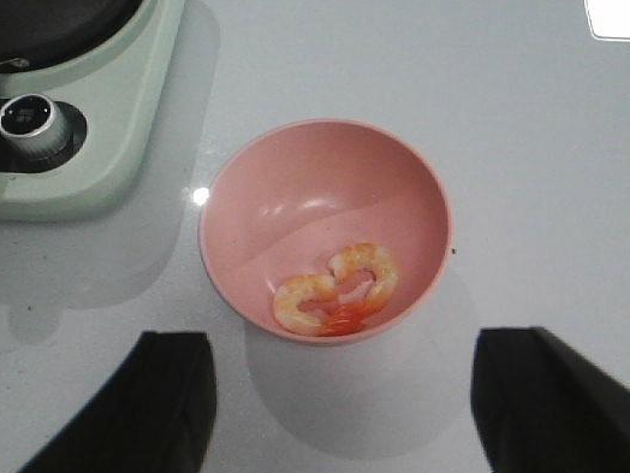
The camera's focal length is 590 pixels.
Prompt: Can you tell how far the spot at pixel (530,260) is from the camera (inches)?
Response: 14.3in

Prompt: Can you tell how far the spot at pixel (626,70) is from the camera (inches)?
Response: 17.0in

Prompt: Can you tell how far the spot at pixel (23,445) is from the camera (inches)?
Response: 12.8in

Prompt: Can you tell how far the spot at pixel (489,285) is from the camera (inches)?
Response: 14.0in

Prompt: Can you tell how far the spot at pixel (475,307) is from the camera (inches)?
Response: 13.8in

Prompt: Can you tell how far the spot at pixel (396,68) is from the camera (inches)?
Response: 17.3in

